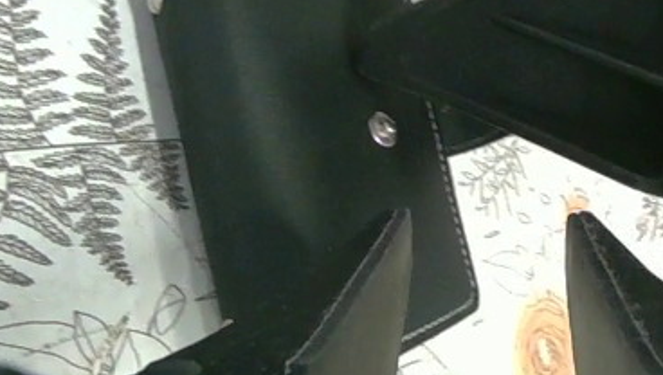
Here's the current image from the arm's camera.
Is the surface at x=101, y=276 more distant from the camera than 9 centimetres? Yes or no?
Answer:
yes
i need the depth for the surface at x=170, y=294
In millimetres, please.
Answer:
about 173 millimetres
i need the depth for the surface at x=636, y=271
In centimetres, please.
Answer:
about 10.5 centimetres
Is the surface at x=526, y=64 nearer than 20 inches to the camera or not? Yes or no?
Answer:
yes
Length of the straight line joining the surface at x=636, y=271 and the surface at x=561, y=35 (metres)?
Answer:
about 0.076 metres
